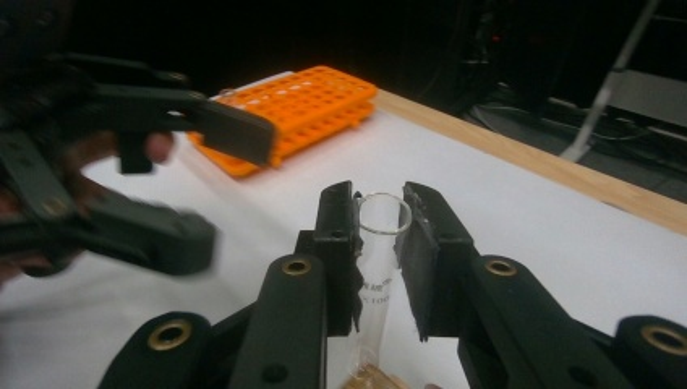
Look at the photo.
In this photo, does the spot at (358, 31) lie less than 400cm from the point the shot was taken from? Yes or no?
yes
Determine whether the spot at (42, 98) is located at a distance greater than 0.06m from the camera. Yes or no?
yes
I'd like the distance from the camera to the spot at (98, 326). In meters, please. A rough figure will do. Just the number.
0.26
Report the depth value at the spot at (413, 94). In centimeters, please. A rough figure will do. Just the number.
165
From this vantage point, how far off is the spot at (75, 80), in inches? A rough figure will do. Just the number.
6
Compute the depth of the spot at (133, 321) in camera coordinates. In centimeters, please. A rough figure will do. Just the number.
27
